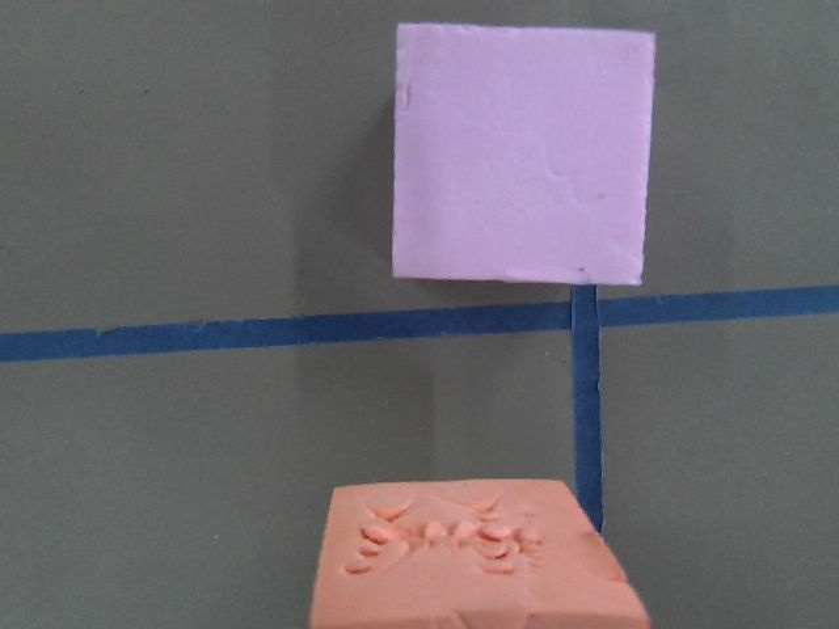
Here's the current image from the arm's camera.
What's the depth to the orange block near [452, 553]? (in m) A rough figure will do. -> Approximately 0.12 m.
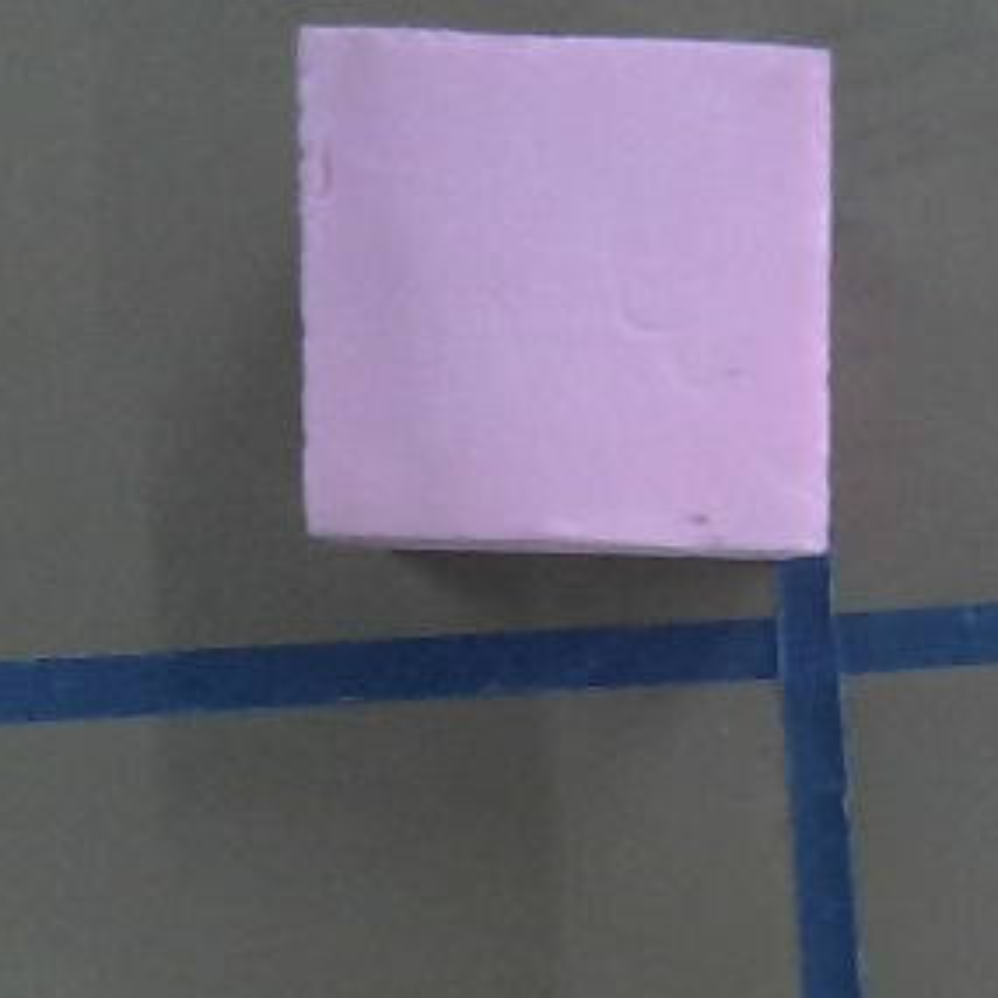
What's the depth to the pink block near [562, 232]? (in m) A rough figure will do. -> Approximately 0.19 m.
